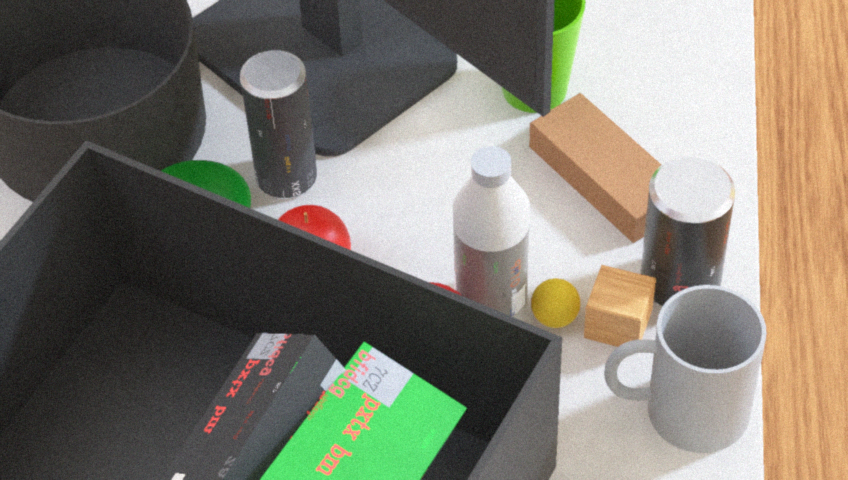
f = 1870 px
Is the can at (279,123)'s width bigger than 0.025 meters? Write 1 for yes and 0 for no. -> 1
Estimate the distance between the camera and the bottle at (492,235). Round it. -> 1.4 meters.
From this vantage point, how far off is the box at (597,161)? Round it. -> 1.6 meters.
